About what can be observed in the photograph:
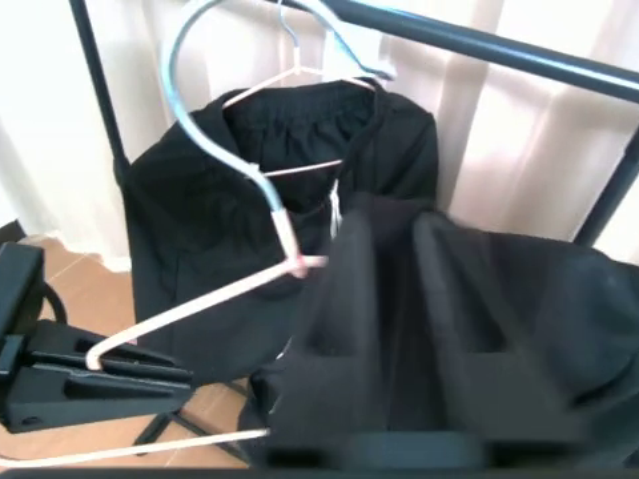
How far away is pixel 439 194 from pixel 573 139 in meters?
0.226

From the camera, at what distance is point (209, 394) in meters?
1.286

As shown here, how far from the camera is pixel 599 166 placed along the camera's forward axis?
1.819 feet

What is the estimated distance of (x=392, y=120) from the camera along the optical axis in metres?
0.593

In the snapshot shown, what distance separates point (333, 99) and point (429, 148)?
0.555ft

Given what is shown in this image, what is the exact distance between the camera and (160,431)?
3.980 ft

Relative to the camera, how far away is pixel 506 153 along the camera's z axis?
24.11 inches

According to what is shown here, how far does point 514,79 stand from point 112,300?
142.1 centimetres

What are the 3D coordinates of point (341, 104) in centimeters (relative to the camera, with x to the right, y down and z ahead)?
(3.0, -18.0, 57.2)

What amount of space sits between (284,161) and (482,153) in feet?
0.977

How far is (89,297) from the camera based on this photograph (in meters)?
1.509

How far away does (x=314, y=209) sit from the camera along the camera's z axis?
650mm

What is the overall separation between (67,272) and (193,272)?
1.171 m

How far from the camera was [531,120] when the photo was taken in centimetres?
55.7

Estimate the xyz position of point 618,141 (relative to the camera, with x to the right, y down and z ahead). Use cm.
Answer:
(38.6, -12.7, 51.9)

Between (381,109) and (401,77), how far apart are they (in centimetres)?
6.7

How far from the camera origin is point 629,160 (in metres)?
0.349

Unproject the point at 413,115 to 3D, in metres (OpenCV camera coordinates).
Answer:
(0.133, -0.176, 0.597)

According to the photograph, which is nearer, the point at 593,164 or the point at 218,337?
the point at 593,164
